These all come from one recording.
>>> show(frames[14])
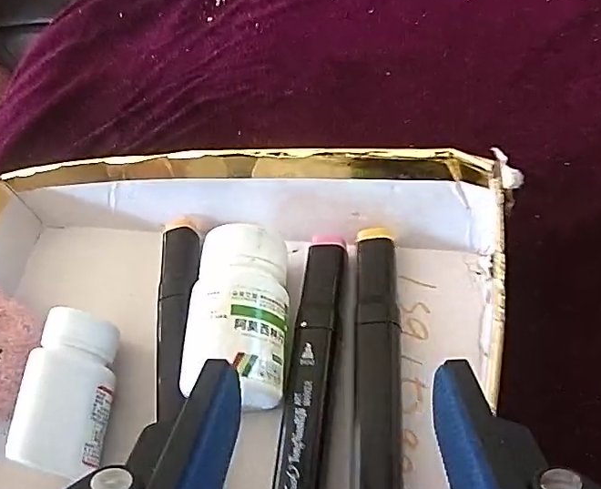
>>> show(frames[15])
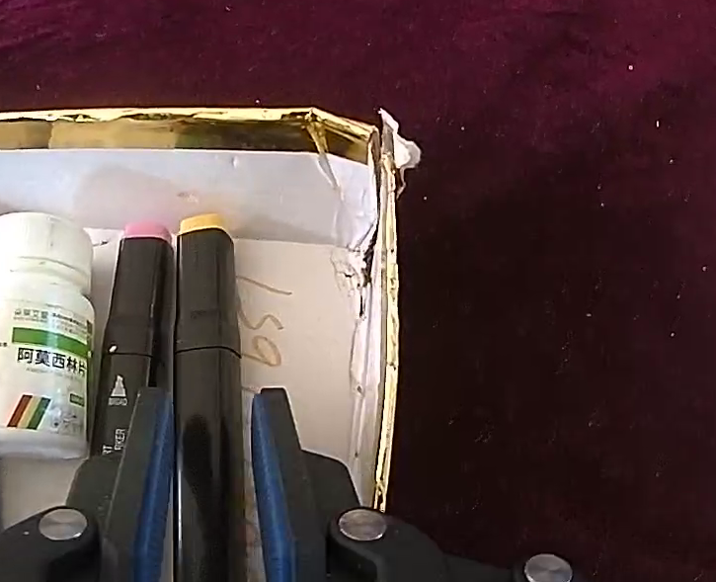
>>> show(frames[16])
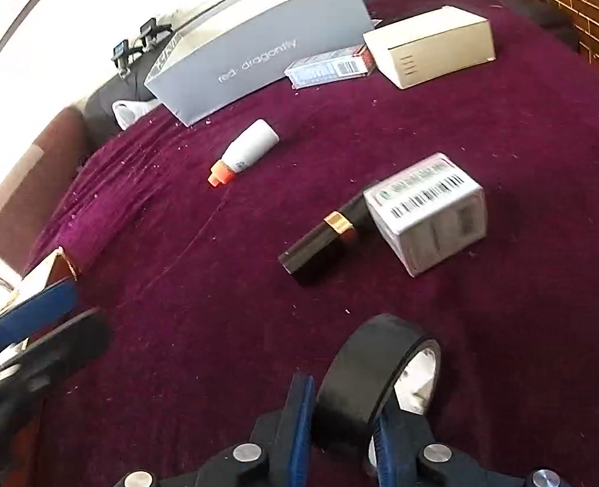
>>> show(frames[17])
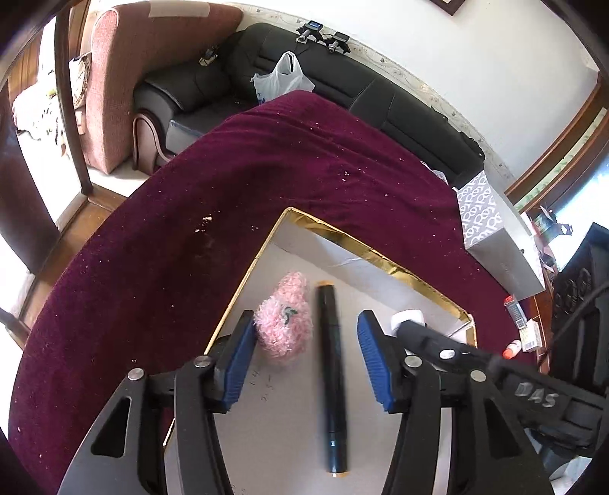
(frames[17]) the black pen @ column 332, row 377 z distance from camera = 0.144 m
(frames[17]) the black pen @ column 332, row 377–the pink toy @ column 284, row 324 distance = 0.066 m
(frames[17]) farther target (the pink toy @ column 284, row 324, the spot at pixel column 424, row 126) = The spot at pixel column 424, row 126
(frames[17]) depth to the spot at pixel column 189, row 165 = 0.181 m
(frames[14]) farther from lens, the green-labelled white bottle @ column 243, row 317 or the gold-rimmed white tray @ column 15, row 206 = The gold-rimmed white tray
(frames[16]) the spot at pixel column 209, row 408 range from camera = 0.179 m
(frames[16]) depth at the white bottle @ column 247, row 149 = 0.301 m
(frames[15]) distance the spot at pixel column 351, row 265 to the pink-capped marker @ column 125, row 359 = 0.061 m
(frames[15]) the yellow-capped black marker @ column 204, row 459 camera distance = 0.125 m
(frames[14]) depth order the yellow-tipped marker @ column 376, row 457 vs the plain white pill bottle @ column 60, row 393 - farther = The plain white pill bottle
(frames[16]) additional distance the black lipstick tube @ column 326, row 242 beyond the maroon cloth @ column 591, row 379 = 0.092 m
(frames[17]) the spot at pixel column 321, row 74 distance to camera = 0.949 m
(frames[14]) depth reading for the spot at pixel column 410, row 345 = 0.177 m
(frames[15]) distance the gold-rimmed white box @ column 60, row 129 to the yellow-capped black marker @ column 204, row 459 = 0.087 m
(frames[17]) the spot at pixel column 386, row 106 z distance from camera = 1.025 m
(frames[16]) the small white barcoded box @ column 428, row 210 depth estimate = 0.147 m
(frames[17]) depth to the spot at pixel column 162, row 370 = 0.105 m
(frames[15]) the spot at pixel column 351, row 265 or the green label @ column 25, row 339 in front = The green label @ column 25, row 339
